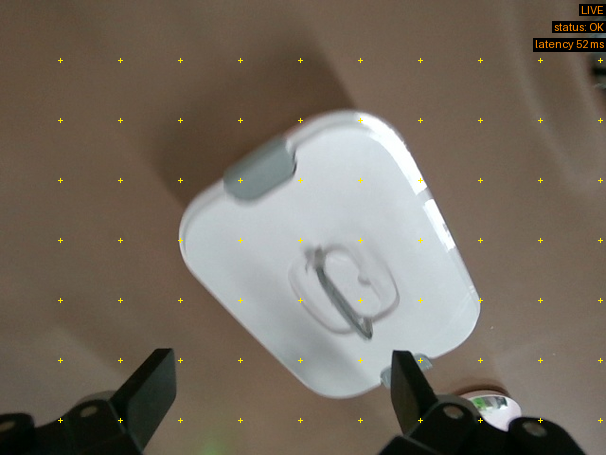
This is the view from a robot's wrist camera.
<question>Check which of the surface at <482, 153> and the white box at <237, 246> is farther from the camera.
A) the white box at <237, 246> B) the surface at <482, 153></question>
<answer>B</answer>
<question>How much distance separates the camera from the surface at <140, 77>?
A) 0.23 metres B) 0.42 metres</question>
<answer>B</answer>
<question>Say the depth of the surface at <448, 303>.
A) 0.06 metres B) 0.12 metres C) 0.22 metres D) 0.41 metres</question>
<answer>D</answer>
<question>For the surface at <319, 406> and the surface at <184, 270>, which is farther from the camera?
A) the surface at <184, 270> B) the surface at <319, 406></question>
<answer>B</answer>
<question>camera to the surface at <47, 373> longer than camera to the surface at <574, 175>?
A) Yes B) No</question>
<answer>A</answer>
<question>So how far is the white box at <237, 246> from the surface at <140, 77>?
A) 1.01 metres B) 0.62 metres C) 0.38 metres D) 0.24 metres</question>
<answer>D</answer>
